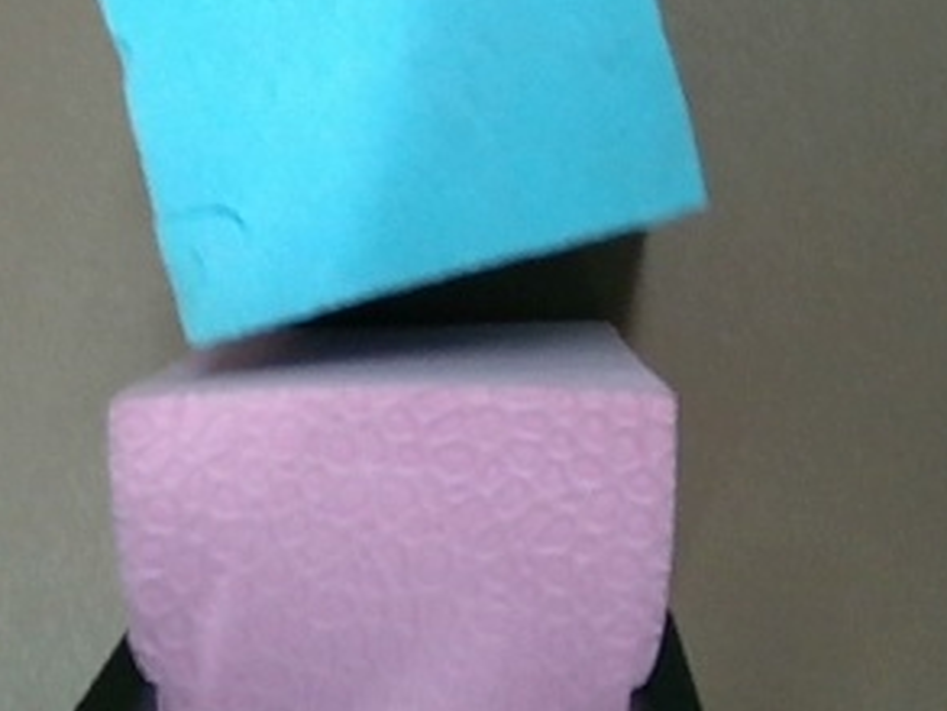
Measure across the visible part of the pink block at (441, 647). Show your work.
Actual span ≈ 5.6 cm
Opposite edges: (140, 665), (659, 634)
Span in the image = sqrt((659 - 140)^2 + (665 - 634)^2) = 520 px
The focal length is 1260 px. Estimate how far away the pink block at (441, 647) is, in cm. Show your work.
Depth = focal length * actual span / span in the image = 1260 * 5.6 / 520 = 13.6 cm
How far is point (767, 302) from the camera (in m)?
0.19
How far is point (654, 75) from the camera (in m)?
0.13
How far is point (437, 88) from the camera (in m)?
0.13
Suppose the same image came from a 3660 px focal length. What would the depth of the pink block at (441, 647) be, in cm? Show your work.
Depth = focal length * actual span / span in the image = 3660 * 5.6 / 520 = 39.4 cm
